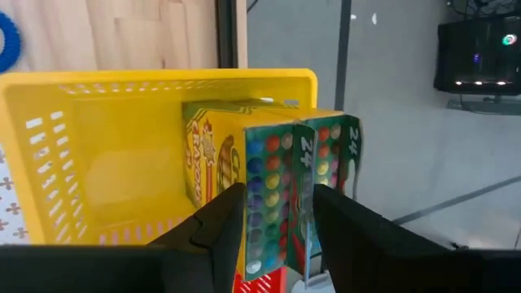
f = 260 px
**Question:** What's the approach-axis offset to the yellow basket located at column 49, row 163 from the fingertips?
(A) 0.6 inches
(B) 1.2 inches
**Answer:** A

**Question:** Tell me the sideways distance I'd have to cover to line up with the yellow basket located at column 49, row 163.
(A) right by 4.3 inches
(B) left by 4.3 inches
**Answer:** B

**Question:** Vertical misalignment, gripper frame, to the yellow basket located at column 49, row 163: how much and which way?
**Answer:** Up by 0.2 inches

